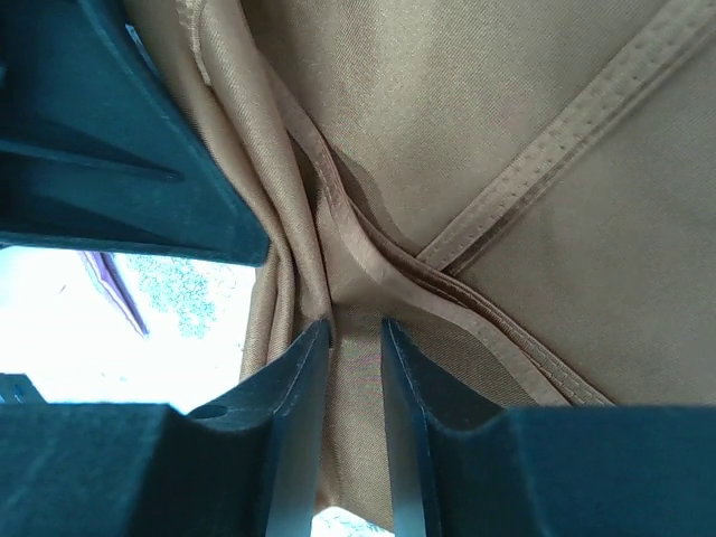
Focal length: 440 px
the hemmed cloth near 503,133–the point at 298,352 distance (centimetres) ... 7.6
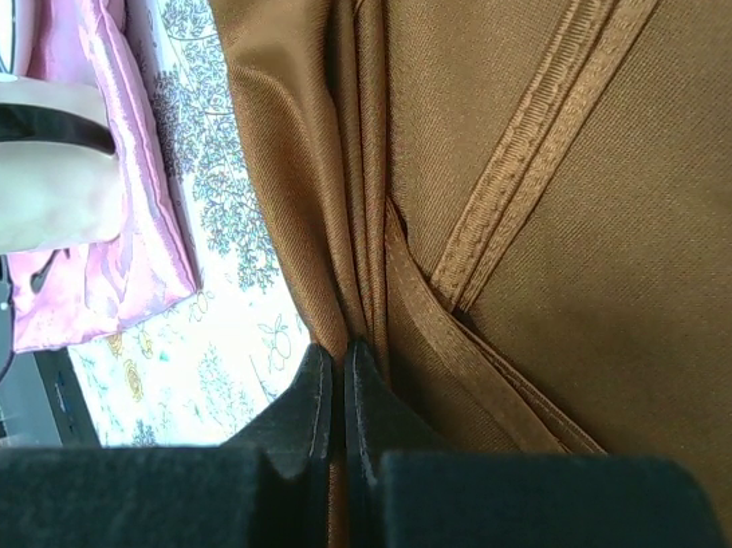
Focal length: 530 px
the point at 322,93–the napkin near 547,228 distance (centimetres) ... 6.3
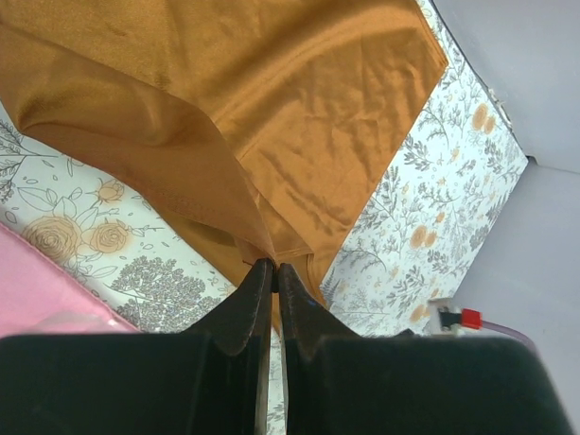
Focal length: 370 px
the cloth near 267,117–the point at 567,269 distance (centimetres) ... 66.5
